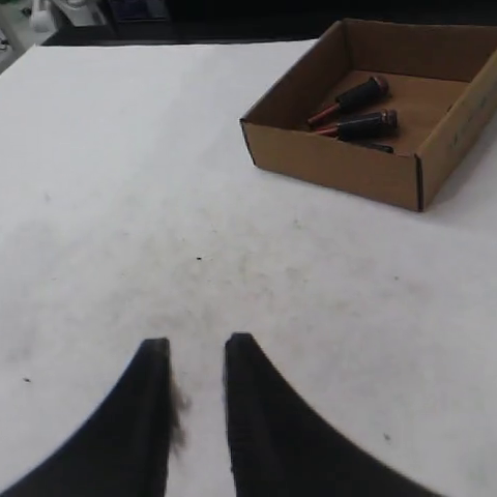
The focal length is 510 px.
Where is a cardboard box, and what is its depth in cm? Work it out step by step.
Pixel: (449, 75)
Edges: (287, 72), (483, 125)
Size in pixels = sqrt((483 - 287)**2 + (125 - 72)**2) = 203 px
Physical size ~ 16.2 cm
Depth = focal length * physical size / size in pixels = 510 * 16.2 / 203 = 40.7 cm
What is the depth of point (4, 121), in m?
0.69
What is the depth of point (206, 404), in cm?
30.3
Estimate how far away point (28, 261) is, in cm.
45.7
